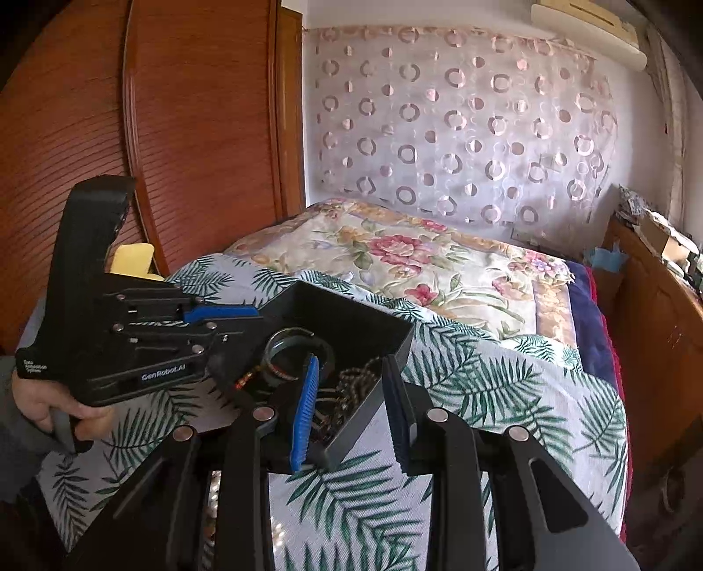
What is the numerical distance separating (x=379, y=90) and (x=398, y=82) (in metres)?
0.152

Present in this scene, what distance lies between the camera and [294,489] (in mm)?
157

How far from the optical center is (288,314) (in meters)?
0.267

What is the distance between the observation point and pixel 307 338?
0.262 m

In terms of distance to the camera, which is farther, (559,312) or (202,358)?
(559,312)

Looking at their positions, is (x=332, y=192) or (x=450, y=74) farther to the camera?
(x=332, y=192)

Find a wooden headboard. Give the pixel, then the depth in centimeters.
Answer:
(175, 131), 66.3 centimeters

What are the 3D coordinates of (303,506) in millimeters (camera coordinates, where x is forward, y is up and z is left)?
(147, -149, 33)

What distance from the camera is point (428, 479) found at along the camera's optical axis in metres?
0.161

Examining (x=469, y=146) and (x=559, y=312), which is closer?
(x=559, y=312)

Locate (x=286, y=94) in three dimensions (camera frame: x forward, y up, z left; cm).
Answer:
(159.9, 153.7, 48.9)

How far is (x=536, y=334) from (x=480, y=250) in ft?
1.730

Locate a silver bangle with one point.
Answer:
(289,351)

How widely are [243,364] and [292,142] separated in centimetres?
213.6

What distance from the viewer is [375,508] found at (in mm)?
146

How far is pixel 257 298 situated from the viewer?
340 millimetres

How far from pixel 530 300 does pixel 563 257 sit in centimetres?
112.7

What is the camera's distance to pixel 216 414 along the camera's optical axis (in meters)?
0.206

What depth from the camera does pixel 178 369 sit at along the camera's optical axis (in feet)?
0.375
